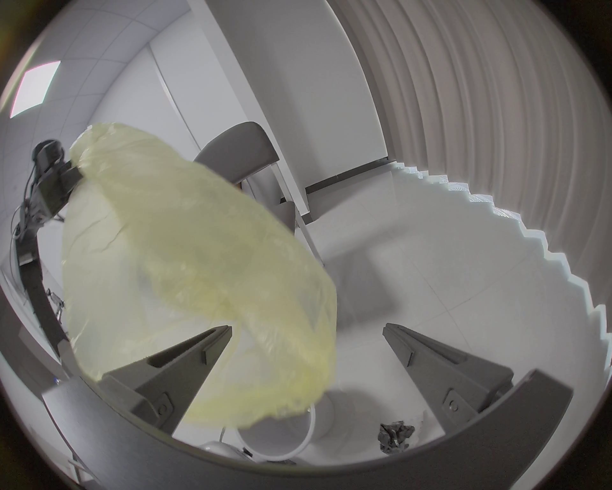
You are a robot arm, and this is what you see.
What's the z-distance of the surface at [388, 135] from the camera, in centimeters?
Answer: 152.5
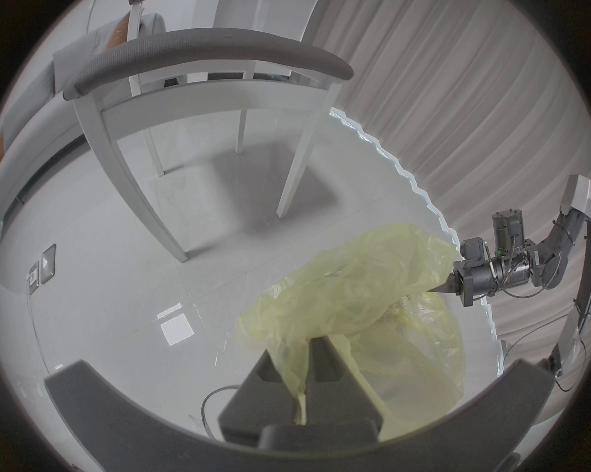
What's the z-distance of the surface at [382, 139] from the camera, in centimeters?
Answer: 108.4
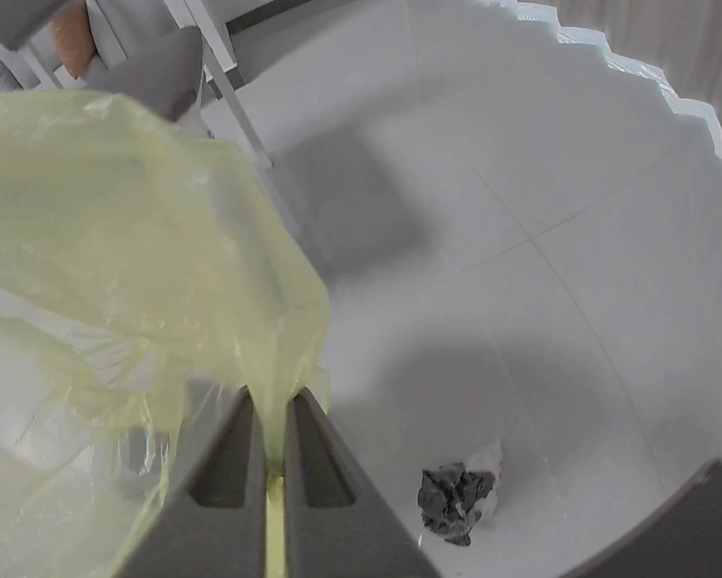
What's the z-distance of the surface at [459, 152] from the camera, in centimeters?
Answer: 70.6
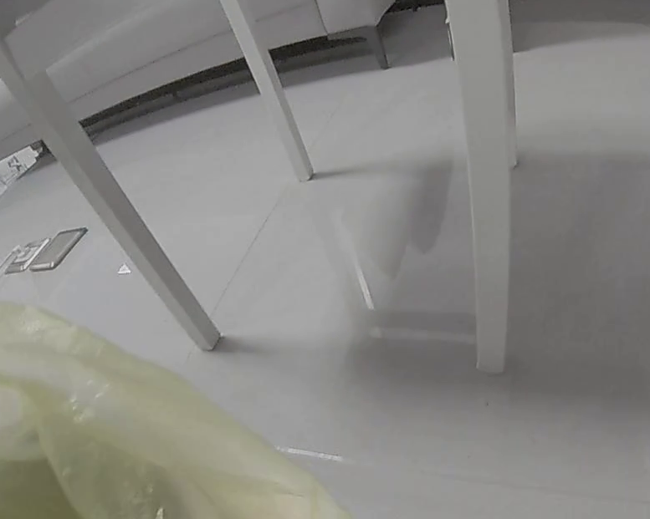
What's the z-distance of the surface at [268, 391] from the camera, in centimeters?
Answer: 43.7
